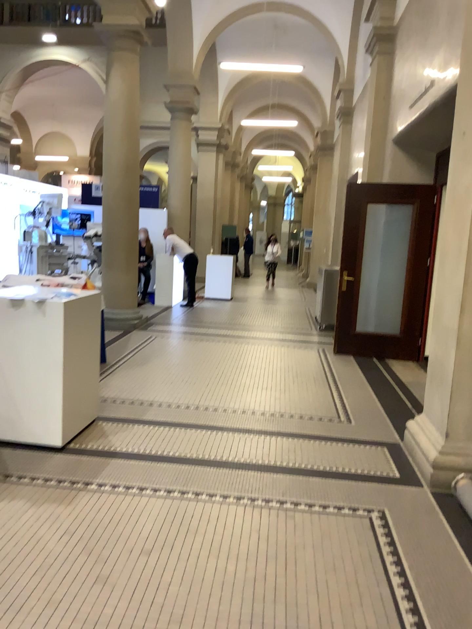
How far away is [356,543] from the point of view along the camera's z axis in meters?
2.55

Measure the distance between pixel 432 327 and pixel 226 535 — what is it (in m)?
2.05

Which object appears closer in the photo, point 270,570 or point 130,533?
point 270,570

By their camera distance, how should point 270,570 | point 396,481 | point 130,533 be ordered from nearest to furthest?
point 270,570 → point 130,533 → point 396,481

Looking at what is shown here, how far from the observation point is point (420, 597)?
2184mm

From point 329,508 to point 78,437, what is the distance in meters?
1.80

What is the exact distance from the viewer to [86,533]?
8.24ft

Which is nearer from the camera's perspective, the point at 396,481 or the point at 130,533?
the point at 130,533

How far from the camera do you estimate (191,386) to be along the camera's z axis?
16.4ft

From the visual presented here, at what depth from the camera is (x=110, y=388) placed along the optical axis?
474cm

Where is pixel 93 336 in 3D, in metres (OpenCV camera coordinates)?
(-1.05, 0.22, 3.88)

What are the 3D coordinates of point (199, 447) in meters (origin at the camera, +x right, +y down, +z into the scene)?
(-0.25, 0.96, 3.58)

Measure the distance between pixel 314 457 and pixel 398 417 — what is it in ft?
3.35

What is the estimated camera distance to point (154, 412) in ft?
13.7

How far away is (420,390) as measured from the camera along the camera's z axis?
4.70 m

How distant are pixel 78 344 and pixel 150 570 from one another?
1.79 meters

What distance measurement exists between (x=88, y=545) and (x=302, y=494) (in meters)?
1.22

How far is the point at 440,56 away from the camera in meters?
4.29

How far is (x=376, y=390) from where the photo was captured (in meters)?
4.82

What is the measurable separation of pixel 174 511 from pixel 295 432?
1371 mm

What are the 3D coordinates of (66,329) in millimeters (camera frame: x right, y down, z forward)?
(-1111, 143, 3439)

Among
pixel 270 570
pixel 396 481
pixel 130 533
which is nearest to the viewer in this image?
pixel 270 570
